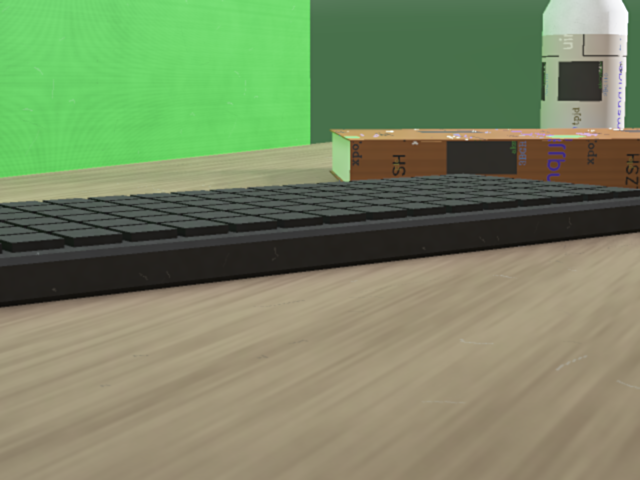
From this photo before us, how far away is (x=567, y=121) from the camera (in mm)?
863

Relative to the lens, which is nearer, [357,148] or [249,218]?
[249,218]

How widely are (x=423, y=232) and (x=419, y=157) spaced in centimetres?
26.6

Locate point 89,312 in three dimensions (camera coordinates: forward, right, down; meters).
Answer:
(0.320, -0.063, 0.020)

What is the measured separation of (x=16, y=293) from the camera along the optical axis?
327 mm

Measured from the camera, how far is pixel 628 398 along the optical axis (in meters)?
0.232

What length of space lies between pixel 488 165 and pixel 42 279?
39.5 centimetres

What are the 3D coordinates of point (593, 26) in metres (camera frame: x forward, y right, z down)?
(0.849, 0.199, -0.155)

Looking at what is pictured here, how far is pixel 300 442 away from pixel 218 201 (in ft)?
0.837

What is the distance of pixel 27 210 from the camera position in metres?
0.421

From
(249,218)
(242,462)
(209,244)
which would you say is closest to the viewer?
(242,462)

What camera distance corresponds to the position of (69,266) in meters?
0.336

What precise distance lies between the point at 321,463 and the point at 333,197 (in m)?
0.279

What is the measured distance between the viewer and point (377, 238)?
0.404 m

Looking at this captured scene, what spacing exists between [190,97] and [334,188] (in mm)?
628

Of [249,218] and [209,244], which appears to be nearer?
[209,244]

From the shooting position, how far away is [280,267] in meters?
0.380

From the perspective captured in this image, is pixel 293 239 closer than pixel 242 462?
No

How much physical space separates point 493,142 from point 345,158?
0.097 meters

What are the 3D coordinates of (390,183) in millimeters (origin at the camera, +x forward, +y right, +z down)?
(532, 32, -26)

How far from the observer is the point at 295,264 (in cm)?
38.4

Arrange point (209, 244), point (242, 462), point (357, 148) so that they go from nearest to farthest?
point (242, 462) < point (209, 244) < point (357, 148)

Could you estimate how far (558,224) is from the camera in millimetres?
458
